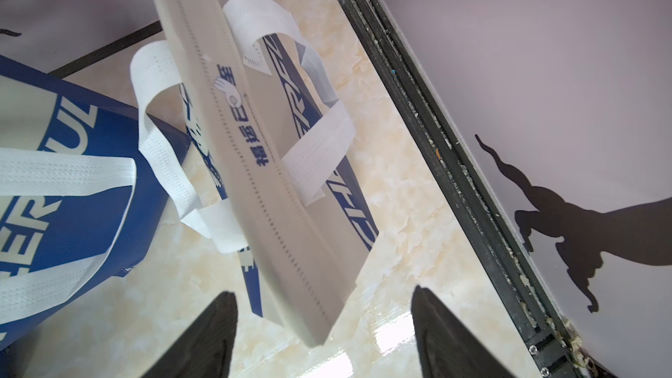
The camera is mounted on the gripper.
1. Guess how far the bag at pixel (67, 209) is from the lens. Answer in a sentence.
It's 202mm away.
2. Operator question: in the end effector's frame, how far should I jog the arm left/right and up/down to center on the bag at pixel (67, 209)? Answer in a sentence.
Shift 205mm to the left and 35mm down.
